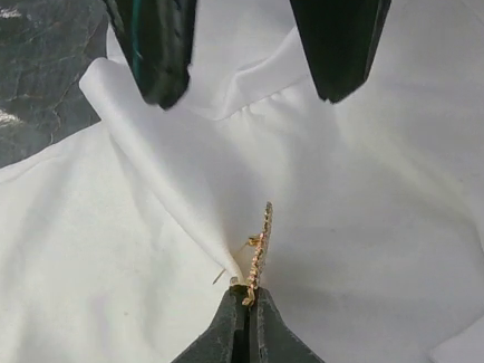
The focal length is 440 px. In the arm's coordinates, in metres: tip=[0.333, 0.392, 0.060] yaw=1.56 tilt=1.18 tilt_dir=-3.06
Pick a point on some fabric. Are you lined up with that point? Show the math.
Fabric: pixel (422, 192)
Where the gripper would land, going straight down: (271, 319)
Offset right in the picture ≈ 0.066 m
Offset up in the picture ≈ 0.051 m
Picture right, in the arm's axes = (cos(yaw), sin(yaw)) = (cos(1.56), sin(1.56)) = (0.011, 1.000)
Picture up, in the arm's axes = (-sin(yaw), cos(yaw)) = (-1.000, 0.011)
Move = offset right × picture right + offset up × picture up = 0.066 × (0.011, 1.000) + 0.051 × (-1.000, 0.011) = (-0.050, 0.067) m
Goal = tip + move = (0.333, 0.392) + (-0.050, 0.067) = (0.283, 0.459) m
Length of the move = √((-0.050)² + 0.067²) = 0.084 m
Lined up (within 0.02 m)? 0.084 ≥ 0.02, so no
